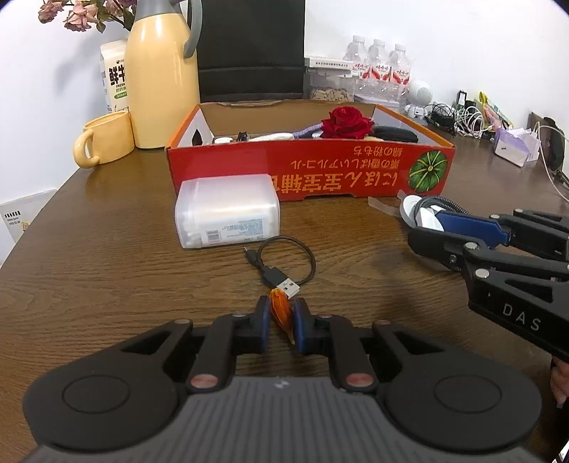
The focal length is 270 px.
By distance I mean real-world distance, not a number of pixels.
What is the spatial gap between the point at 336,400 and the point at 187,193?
19.7cm

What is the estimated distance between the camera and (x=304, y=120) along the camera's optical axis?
436 millimetres

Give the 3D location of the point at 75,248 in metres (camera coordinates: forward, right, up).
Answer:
(0.217, -0.218, -0.011)

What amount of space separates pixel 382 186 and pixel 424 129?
5.26 inches

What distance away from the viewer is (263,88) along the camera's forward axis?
0.512m

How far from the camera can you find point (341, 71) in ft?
1.557

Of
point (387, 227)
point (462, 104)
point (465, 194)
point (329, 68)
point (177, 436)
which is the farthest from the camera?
point (462, 104)

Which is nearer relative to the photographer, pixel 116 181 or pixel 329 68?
pixel 116 181

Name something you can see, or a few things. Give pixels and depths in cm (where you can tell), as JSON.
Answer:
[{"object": "red rose", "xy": [346, 123], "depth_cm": 26.9}, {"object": "frosted white plastic box", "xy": [227, 212], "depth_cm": 20.1}, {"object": "red cardboard tray", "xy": [312, 171], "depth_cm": 25.5}, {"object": "dark wooden table", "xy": [107, 277], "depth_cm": 18.9}, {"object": "short black USB cable", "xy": [274, 276]}]

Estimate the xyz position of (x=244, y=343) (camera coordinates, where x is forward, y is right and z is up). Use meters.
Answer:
(0.091, -0.014, -0.039)

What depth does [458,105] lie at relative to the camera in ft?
2.114

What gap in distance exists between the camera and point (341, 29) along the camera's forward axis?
0.521 metres

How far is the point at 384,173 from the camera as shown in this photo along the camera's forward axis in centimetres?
26.9

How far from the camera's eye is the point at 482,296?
0.093m

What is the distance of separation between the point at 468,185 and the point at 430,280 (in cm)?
26.2

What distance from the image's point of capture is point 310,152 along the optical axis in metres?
0.240

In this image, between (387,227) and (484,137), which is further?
(484,137)

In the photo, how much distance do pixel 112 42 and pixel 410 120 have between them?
0.595m
